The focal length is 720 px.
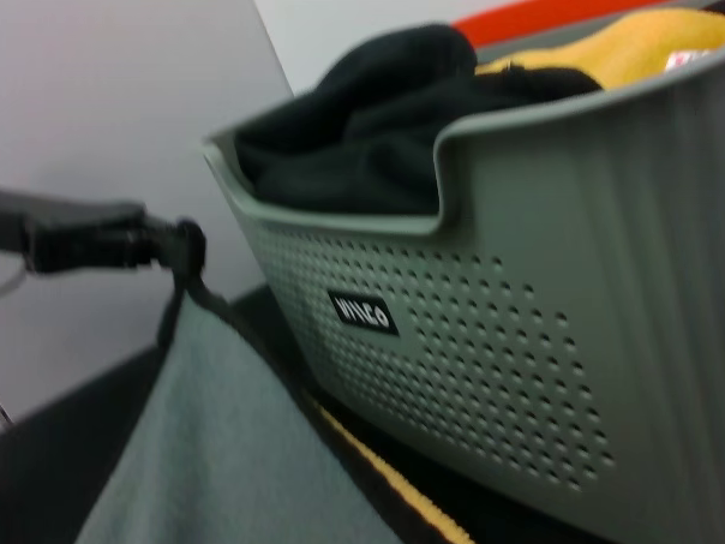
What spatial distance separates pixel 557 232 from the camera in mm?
225

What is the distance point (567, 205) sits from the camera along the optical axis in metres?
0.216

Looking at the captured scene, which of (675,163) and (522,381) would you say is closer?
(675,163)

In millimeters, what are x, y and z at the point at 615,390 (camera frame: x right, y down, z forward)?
(85, 40, 244)

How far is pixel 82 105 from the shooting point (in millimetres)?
676

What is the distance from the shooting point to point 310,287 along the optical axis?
398 mm

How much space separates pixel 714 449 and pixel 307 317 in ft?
0.808

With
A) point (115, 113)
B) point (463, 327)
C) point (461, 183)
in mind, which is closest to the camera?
point (461, 183)

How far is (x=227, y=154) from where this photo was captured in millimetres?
415

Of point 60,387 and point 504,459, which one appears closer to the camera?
point 504,459

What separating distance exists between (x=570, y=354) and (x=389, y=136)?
11.7 centimetres

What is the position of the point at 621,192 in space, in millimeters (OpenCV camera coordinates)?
(73, -22, 204)

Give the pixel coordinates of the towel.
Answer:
(228, 450)

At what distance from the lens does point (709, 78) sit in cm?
18.7

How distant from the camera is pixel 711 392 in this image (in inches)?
9.01

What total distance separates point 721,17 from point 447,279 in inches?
7.08

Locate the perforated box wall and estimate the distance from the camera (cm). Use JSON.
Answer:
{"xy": [491, 342], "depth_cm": 28.0}

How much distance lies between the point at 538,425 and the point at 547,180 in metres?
0.114

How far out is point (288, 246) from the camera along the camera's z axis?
15.58 inches
